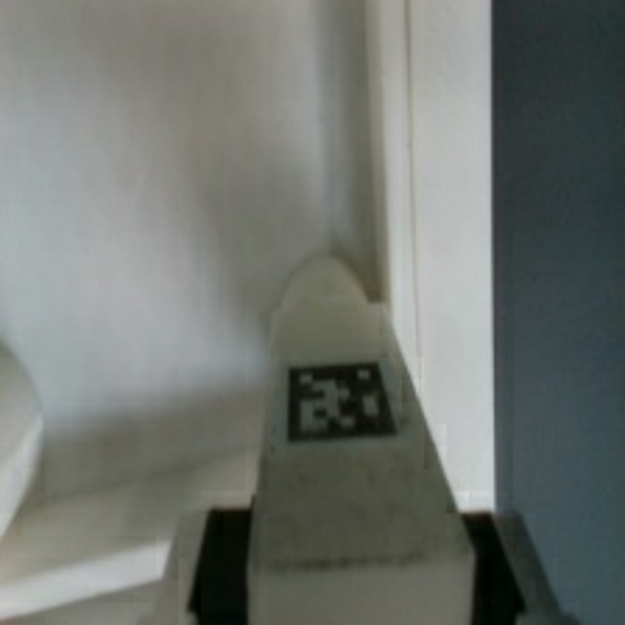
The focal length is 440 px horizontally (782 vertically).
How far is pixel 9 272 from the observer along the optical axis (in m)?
0.140

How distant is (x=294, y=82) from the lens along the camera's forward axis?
134mm

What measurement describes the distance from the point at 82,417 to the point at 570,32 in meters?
0.173

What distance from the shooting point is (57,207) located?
0.138m

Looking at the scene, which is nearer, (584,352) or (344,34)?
(344,34)

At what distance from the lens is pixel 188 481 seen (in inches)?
5.85

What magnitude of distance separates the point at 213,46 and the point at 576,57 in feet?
0.370

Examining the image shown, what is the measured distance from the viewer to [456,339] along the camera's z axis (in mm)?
122

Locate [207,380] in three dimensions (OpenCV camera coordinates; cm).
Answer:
(-3.7, 1.4, 14.8)

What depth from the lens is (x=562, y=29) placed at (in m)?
0.138

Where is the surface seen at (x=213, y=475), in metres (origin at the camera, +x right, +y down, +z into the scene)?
(-0.035, 0.032, 0.148)

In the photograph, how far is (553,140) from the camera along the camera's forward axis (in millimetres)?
144

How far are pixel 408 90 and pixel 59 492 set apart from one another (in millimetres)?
138

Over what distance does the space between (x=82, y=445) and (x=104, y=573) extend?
0.103ft

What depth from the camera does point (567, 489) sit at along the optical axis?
166mm

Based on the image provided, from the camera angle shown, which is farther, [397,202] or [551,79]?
[551,79]

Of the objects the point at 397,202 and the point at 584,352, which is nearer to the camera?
the point at 397,202

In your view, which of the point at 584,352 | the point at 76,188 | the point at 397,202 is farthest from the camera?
the point at 584,352

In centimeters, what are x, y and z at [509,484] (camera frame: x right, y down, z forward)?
(7.1, 3.7, 16.4)

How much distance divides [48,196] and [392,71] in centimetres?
10.6

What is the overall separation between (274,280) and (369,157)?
0.037 metres

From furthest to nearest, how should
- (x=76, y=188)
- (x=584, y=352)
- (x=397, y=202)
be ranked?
(x=584, y=352) > (x=76, y=188) > (x=397, y=202)

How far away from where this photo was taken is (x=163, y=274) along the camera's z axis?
0.466ft
